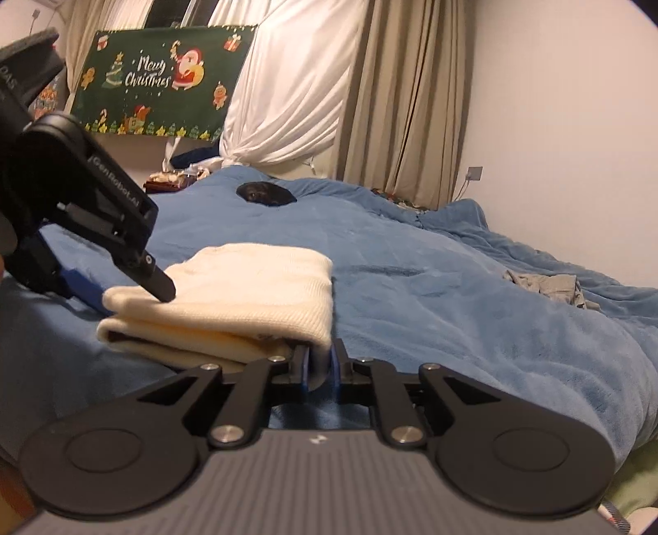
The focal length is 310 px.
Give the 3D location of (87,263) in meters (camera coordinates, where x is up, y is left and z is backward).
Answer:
(0.010, 0.233, -0.239)

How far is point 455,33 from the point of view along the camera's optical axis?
5.029ft

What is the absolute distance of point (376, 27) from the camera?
156.5 cm

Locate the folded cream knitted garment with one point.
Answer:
[246, 296]

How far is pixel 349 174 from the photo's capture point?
1.877 meters

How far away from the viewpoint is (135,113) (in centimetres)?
172.9

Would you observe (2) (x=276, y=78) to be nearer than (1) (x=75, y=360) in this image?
No

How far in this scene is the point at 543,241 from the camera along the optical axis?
1.060 metres

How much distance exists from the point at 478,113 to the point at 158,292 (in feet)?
7.068

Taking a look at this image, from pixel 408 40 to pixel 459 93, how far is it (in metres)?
0.526

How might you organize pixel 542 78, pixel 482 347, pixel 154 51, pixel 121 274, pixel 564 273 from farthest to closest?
pixel 154 51 > pixel 542 78 > pixel 564 273 > pixel 121 274 > pixel 482 347

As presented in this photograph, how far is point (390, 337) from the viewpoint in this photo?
0.689ft

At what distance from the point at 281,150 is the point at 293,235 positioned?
1530mm

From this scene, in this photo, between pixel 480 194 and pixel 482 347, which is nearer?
pixel 482 347

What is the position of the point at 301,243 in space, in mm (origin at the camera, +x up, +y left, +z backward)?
(46, 30, -477)

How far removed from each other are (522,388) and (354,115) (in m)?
1.953

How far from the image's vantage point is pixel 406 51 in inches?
64.87

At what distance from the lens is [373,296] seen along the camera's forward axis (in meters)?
0.286
